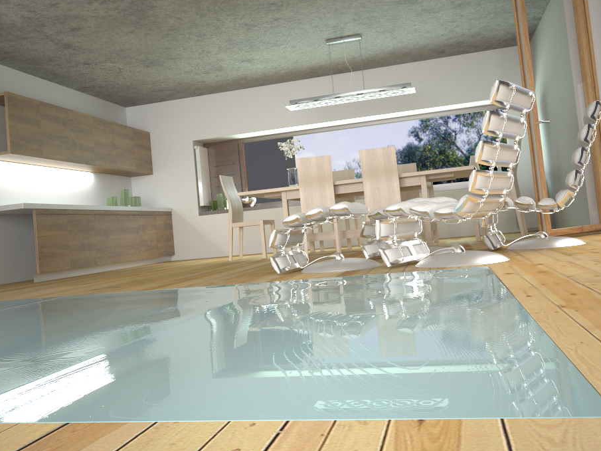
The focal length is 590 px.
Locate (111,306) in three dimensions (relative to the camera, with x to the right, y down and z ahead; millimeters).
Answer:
(-902, 385, 2814)

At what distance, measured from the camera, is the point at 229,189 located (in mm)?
7033

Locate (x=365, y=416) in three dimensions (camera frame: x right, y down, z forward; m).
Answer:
(0.09, 0.28, 0.87)

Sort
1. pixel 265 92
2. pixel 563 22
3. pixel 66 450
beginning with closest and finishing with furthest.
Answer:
pixel 66 450
pixel 563 22
pixel 265 92

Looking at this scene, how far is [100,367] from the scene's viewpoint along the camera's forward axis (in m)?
1.39

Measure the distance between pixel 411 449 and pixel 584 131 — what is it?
384 centimetres

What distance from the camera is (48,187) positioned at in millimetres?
7168

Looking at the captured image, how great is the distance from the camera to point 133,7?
208 inches

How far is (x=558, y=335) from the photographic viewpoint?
1.30 metres

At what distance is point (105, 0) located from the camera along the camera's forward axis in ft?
16.6

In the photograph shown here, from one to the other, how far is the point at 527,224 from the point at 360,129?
107 inches

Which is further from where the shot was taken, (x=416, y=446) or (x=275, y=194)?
(x=275, y=194)

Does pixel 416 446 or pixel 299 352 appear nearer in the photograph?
pixel 416 446

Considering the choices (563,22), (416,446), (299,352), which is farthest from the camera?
(563,22)

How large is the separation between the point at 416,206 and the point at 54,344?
7.22ft

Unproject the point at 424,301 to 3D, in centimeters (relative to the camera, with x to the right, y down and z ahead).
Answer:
(42, 26, 202)

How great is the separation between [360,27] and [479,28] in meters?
1.52

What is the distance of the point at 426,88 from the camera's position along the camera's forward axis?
26.4 feet

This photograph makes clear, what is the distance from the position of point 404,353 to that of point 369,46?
253 inches

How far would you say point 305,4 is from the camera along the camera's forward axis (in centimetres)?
561

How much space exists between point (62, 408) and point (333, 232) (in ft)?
18.9

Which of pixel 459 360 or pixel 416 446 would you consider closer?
pixel 416 446

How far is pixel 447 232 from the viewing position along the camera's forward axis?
8.00 meters
